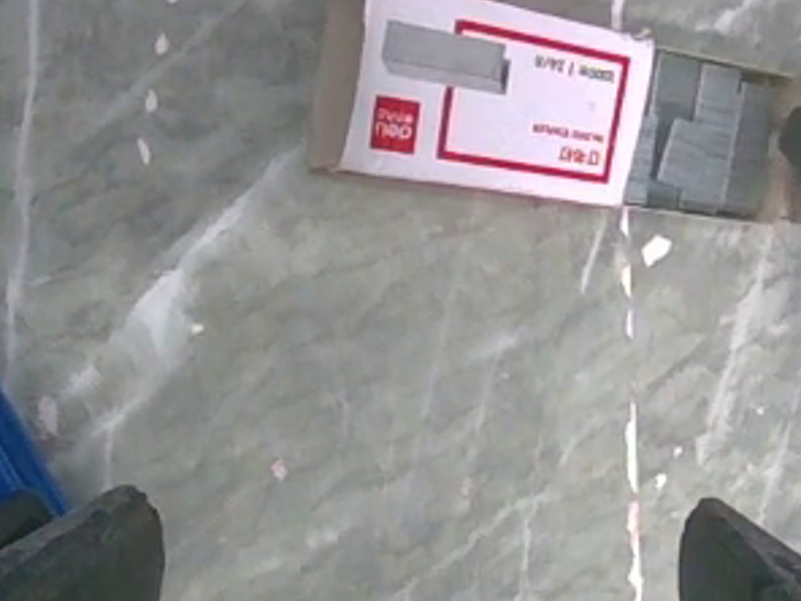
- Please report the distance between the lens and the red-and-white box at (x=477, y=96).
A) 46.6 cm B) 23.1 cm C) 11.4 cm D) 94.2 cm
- B
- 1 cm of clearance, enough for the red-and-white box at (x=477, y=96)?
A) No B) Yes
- A
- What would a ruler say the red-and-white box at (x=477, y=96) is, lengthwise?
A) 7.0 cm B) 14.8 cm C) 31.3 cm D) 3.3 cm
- A
